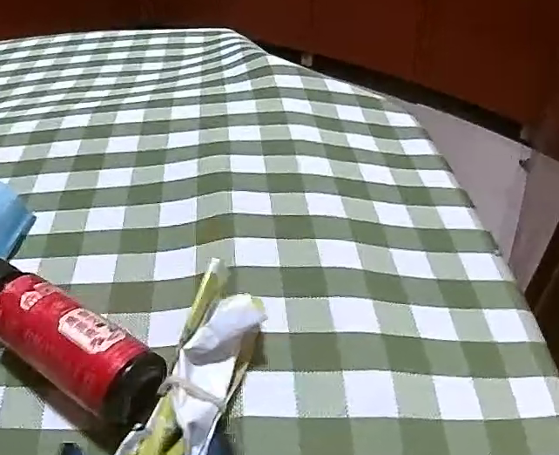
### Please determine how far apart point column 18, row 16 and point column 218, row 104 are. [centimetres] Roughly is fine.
145 centimeters

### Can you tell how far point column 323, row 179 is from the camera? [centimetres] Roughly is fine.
22 centimeters

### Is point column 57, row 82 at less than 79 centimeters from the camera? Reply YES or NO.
YES

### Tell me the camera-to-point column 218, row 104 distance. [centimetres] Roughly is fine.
27 centimeters

